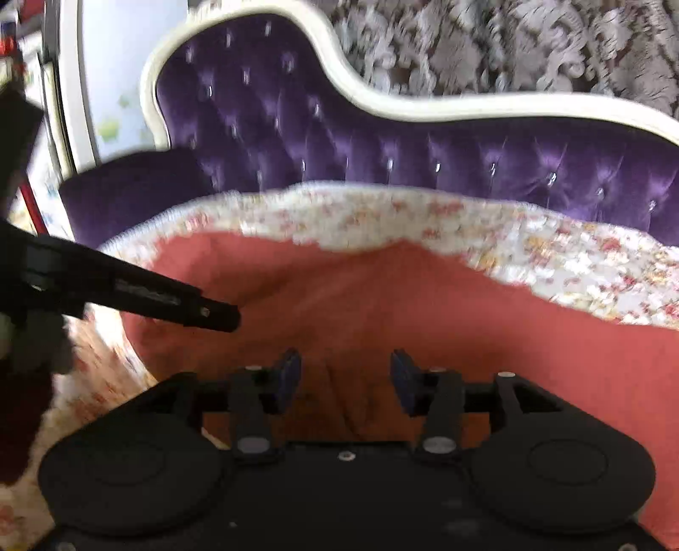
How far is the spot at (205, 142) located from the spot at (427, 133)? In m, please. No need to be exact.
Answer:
0.50 metres
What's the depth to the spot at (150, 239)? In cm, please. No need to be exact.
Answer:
47 centimetres
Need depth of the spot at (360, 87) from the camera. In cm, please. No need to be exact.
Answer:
57 centimetres
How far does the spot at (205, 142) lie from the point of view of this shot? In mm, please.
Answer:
636 millimetres
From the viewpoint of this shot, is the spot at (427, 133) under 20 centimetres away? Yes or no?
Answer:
no
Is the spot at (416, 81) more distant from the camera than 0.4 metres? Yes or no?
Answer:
yes
